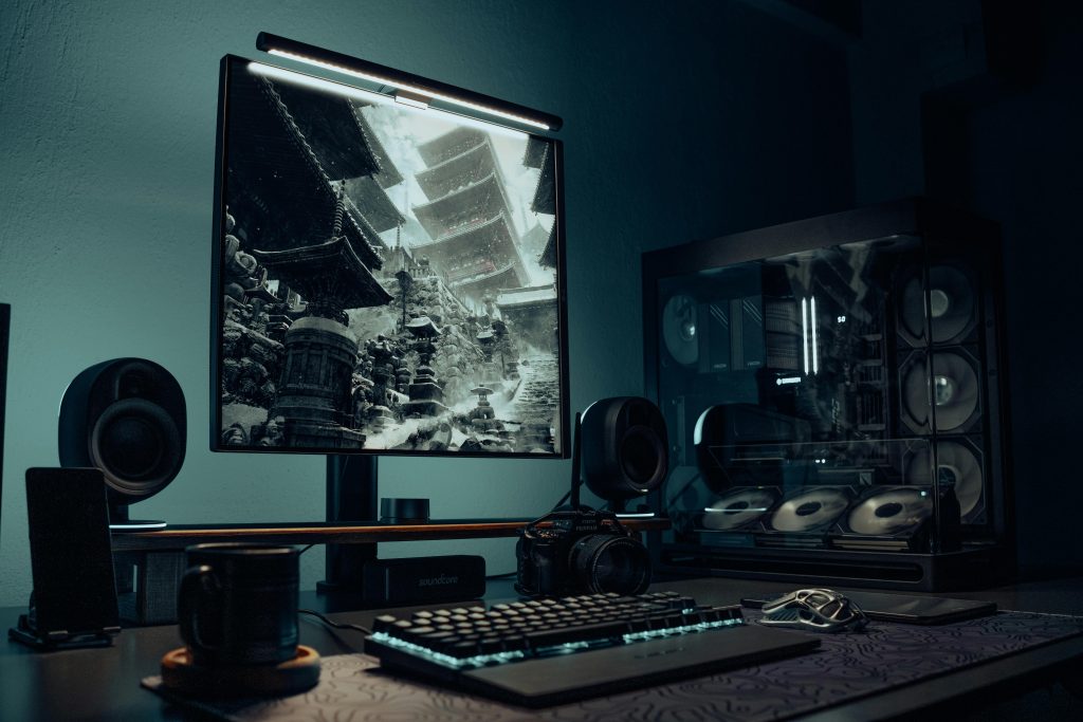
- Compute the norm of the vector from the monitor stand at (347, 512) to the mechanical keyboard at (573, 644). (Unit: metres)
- My estimate is 0.528 metres.
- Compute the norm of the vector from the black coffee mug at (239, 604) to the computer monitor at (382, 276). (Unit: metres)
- My estimate is 0.567 metres.
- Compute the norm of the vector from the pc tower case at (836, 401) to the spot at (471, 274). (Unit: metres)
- My estimate is 0.601 metres.
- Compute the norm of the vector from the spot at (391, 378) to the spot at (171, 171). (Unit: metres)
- My estimate is 0.412 metres.
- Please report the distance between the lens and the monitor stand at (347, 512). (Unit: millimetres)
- Close to 1650 millimetres.
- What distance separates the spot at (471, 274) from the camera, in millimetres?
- It's roughly 1705 millimetres from the lens.
